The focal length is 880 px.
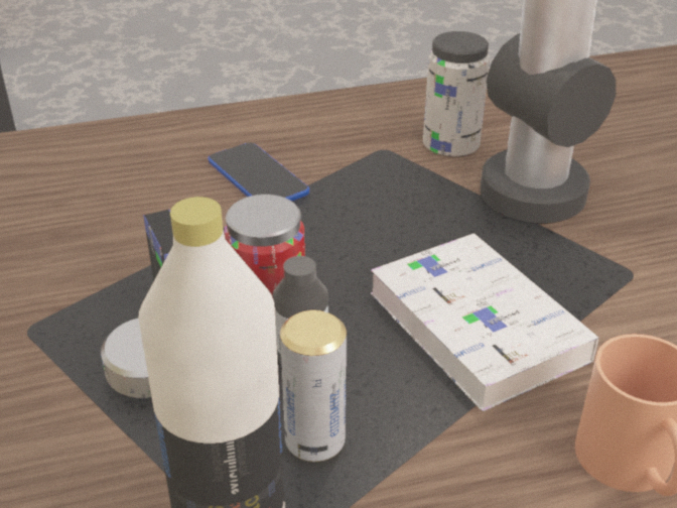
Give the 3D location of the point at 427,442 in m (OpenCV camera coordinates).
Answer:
(0.079, 0.168, 0.784)

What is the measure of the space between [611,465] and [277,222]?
1.223ft

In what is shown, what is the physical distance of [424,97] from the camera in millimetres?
1328

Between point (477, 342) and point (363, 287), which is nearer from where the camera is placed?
point (477, 342)

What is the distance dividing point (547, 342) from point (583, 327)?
45 mm

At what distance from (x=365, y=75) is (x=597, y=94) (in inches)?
78.40

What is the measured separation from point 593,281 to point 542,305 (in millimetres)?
115

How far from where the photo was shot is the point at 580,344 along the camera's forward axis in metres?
0.842

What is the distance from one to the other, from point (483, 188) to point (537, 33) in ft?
0.702

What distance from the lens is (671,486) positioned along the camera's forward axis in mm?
689

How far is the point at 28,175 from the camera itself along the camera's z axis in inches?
45.06

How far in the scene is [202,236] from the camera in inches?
20.37

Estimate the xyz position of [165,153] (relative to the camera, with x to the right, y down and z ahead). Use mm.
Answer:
(-235, -137, 1192)

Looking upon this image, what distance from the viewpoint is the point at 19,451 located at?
774 millimetres

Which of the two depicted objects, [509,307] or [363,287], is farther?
[363,287]

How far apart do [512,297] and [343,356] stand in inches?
10.21

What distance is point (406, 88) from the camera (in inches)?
53.27

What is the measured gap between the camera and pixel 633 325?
0.914 m

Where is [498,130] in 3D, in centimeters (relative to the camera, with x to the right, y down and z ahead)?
(22.6, -17.5, 124.6)

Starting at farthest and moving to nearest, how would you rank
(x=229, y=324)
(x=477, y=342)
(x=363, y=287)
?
(x=363, y=287) → (x=477, y=342) → (x=229, y=324)

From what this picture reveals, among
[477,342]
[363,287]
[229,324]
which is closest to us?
[229,324]

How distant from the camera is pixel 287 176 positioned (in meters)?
1.128
